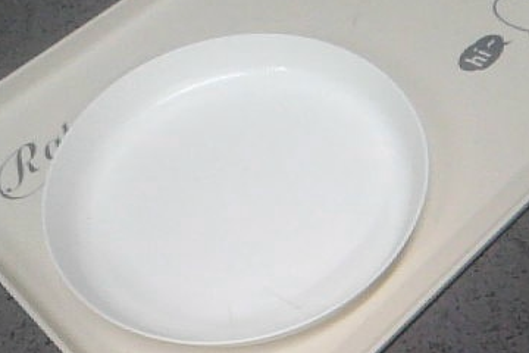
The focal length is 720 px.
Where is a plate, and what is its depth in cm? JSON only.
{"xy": [235, 190], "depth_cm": 36.3}
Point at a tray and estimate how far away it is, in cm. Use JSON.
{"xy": [516, 58], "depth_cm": 39.2}
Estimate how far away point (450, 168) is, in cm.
35.9
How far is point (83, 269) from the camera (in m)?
0.338
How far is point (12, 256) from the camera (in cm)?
35.6
